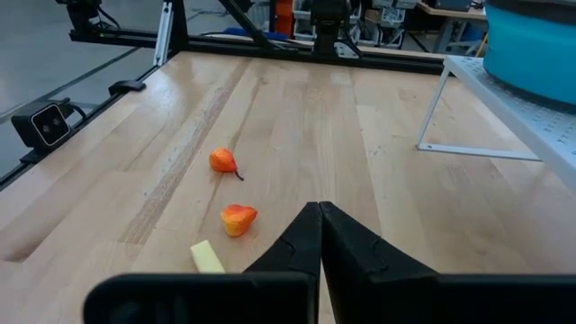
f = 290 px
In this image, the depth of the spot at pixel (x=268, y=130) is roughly 18 inches.
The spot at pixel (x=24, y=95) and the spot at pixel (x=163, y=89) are 94 inches apart.
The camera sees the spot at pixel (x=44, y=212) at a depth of 12 inches.
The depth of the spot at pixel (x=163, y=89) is 22 inches.
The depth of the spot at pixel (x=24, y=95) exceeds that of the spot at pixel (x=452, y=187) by 70 inches.
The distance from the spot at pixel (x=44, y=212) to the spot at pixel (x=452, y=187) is 19 inches.
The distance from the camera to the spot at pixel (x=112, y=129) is 17 inches.
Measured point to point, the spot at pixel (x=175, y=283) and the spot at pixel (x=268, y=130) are 17 inches apart.
